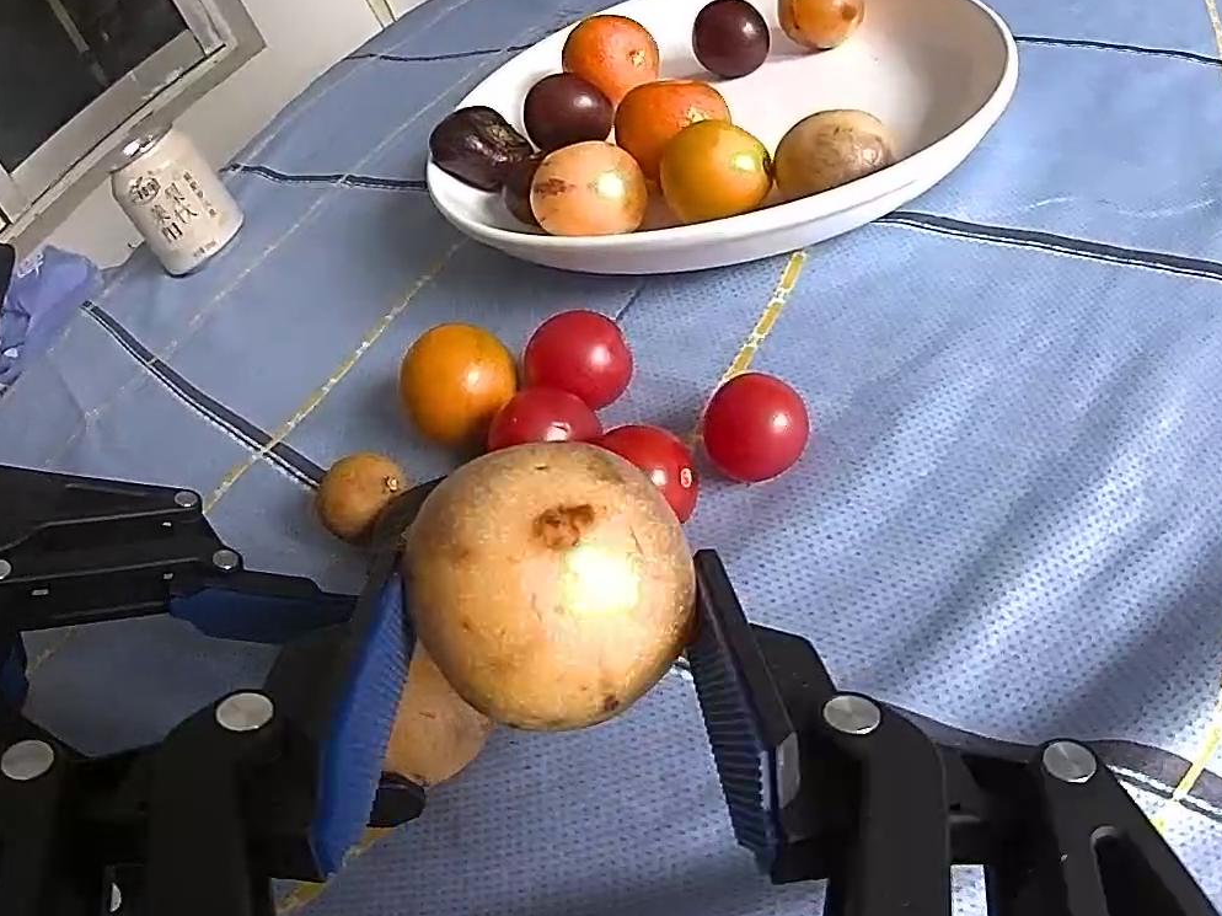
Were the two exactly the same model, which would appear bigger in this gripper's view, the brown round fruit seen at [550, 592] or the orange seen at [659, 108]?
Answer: the brown round fruit
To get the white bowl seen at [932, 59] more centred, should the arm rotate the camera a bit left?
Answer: no
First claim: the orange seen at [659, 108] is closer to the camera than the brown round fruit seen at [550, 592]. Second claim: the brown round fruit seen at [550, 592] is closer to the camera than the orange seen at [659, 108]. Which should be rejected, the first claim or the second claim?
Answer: the first claim
